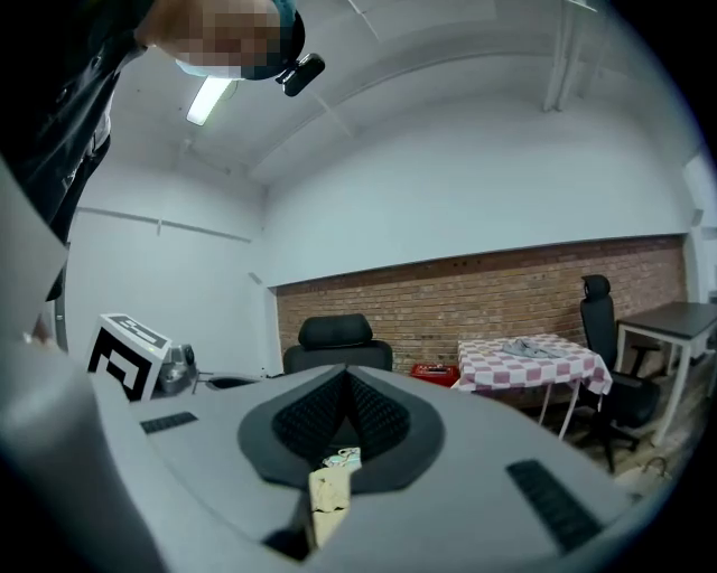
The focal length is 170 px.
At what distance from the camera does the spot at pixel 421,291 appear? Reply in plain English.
The distance from the camera to the spot at pixel 421,291 is 136.7 centimetres.
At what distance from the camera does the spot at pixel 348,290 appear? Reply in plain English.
The distance from the camera to the spot at pixel 348,290 is 174.0 centimetres.
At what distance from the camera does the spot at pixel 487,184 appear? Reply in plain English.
The distance from the camera to the spot at pixel 487,184 is 95.8 centimetres.
